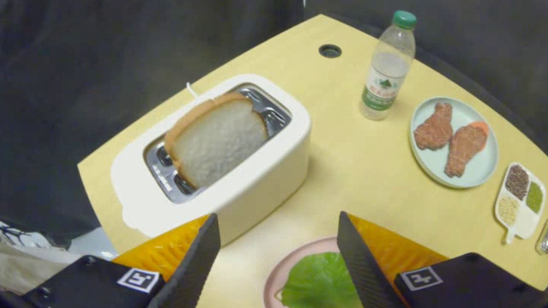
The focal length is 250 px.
> What distance is the cream white toaster located at (231, 176) from the camera at? [inches] Leave out the unit. Write 'not visible' for anything that's not in the picture.
8.3
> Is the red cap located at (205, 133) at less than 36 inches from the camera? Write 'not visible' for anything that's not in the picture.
not visible
> Where in the image do you see a round pink plate, and how far from the camera (in inches)? Write 'not visible' for anything that's not in the picture.
(271, 290), 11.3 inches
> Give me the depth of the point at (378, 106). [inches] Leave out the unit.
15.3
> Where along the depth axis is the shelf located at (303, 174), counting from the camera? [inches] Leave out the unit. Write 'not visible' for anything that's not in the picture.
not visible
> The pale yellow tabletop located at (352, 165) is how far from the camera? [inches] Leave out the unit. Write 'not visible' for anything that's not in the picture.
15.5
> Where along the depth axis is the green cap, counting from the camera? [inches] Leave out the unit. Write 'not visible' for anything that's not in the picture.
9.4
